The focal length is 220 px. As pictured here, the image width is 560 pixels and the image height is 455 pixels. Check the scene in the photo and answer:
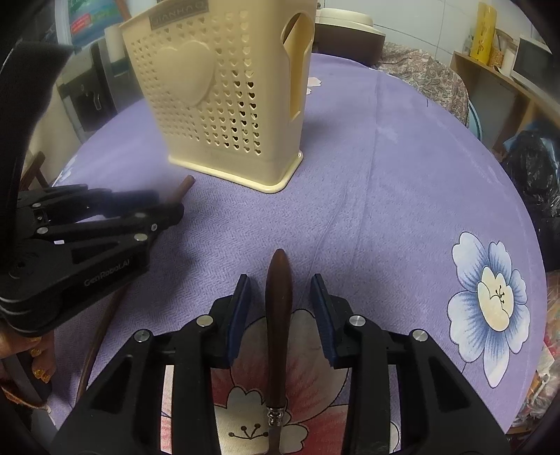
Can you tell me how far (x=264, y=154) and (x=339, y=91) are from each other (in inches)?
10.08

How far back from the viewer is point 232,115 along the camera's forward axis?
124 millimetres

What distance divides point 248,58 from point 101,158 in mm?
272

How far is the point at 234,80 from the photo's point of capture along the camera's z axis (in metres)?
0.100

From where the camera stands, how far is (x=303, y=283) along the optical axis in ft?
0.425

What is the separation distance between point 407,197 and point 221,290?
17.0cm

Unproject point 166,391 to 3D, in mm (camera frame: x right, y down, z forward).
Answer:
(-69, 100, 87)

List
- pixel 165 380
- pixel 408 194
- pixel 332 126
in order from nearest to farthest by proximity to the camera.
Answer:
pixel 165 380 → pixel 408 194 → pixel 332 126

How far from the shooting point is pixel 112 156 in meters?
0.216

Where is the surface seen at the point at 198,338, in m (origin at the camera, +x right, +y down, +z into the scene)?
(-0.029, 0.040, 0.065)

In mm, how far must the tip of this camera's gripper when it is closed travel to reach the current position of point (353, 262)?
50

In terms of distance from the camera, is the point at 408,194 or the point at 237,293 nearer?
the point at 237,293

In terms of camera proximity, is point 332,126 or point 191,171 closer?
point 191,171

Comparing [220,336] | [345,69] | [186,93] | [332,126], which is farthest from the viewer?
[345,69]

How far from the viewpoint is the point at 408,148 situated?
0.690 ft

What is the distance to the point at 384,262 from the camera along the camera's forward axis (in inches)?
5.34

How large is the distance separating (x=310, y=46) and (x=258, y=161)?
0.310 feet

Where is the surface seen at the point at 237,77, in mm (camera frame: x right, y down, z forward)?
(-24, -83, 98)

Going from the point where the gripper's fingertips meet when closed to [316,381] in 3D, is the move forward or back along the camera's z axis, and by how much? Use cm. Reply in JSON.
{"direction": "back", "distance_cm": 3.4}

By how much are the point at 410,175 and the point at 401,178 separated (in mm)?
15

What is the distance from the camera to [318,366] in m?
0.100

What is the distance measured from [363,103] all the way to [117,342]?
1.304 ft

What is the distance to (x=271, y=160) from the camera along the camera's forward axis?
148 millimetres

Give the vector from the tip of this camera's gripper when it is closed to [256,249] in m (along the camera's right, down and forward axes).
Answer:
(-0.017, -0.021, 0.014)

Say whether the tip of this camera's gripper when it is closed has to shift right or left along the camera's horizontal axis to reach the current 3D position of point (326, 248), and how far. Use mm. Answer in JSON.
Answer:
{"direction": "right", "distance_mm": 30}

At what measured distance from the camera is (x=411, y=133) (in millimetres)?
232

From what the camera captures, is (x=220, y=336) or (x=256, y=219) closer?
(x=220, y=336)
